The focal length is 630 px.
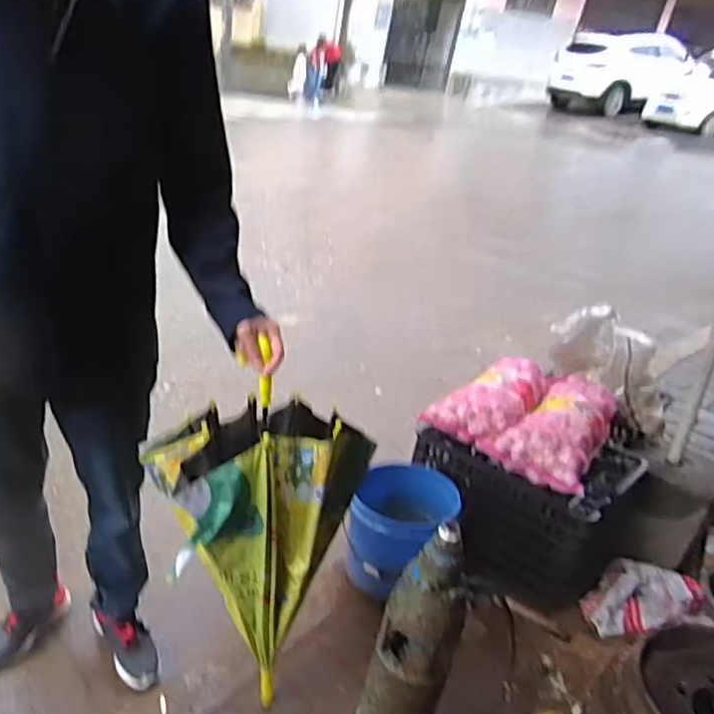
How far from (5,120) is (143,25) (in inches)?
9.12

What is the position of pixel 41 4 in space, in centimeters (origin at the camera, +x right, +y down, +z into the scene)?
(-39.8, -42.7, 81.4)

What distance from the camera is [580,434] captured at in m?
1.61

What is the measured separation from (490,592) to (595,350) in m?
0.78

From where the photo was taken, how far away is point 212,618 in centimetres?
153.5

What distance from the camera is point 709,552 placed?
5.903ft

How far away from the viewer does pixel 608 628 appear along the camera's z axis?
5.188 feet

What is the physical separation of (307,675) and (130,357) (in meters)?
0.84

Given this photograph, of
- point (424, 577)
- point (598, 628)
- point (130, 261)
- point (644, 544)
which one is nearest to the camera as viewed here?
point (424, 577)

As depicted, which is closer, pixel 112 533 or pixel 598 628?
pixel 112 533

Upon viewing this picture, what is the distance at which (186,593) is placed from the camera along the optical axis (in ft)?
5.09

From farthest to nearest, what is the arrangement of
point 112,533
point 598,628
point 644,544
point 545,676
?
point 644,544 > point 598,628 > point 545,676 > point 112,533

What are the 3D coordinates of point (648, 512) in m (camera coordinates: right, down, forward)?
(0.766, 0.436, 1.767)

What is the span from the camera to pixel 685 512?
67.61 inches

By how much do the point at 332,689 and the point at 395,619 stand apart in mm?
524

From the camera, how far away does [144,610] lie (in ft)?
4.97

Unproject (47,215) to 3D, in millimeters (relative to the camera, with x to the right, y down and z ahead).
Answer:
(-445, -196, 885)

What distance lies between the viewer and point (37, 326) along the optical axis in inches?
36.82

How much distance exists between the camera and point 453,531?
2.987ft

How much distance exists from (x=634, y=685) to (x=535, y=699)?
0.710 ft

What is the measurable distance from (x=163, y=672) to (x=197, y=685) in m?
0.31

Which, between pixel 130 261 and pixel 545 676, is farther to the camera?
pixel 545 676
